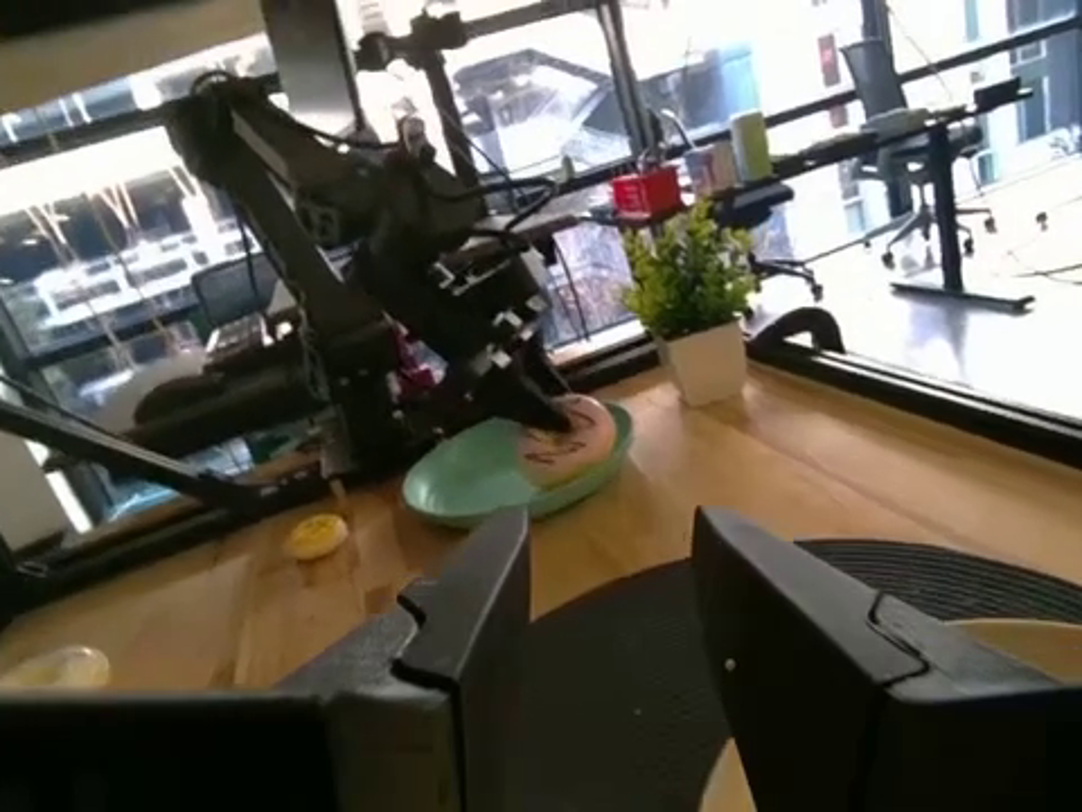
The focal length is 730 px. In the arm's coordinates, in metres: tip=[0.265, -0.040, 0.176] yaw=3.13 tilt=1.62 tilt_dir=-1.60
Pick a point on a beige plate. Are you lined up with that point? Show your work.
Beige plate: pixel (1074, 652)
Spot straight below the gripper: below the image
Error right in the image: about 0.135 m
Error up in the image: about 0.125 m
Image right, in the arm's axes = (cos(yaw), sin(yaw)) = (cos(3.13), sin(3.13)) = (-1.000, 0.012)
Image up, in the arm's axes = (-sin(yaw), cos(yaw)) = (-0.012, -1.000)
Move = error right * image right + error up * image up = 0.135 * (-1.000, 0.012) + 0.125 * (-0.012, -1.000) = (-0.137, -0.123) m
Target = tip + move = (0.265, -0.040) + (-0.137, -0.123) = (0.128, -0.163) m
Distance to move = sqrt((-0.137)^2 + (-0.123)^2) = 0.184 m
Lined up (within 0.02 m)? 0.184 >= 0.02, so no
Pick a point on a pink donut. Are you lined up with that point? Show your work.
Pink donut: pixel (557, 454)
Spot straight below the gripper: below the image
Error right in the image: about -0.051 m
Error up in the image: about 0.400 m
Image right, in the arm's axes = (cos(yaw), sin(yaw)) = (cos(3.13), sin(3.13)) = (-1.000, 0.012)
Image up, in the arm's axes = (-sin(yaw), cos(yaw)) = (-0.012, -1.000)
Move = error right * image right + error up * image up = -0.051 * (-1.000, 0.012) + 0.400 * (-0.012, -1.000) = (0.046, -0.401) m
Target = tip + move = (0.265, -0.040) + (0.046, -0.401) = (0.311, -0.441) m
Distance to move = sqrt(0.046^2 + (-0.401)^2) = 0.404 m
Lined up (within 0.02 m)? 0.404 >= 0.02, so no
